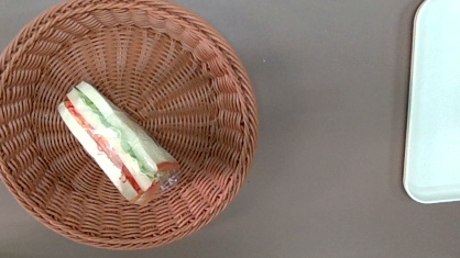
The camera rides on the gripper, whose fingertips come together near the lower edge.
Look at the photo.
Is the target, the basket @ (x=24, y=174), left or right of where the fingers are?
Confirmed: left.

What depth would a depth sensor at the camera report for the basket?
I'd estimate 49.3 centimetres.

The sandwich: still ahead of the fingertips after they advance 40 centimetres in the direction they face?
No

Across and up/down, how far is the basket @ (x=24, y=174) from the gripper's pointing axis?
Move 15.3 centimetres to the left and 7.1 centimetres down.

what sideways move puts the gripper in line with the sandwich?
About 3.5 centimetres to the left, I think.

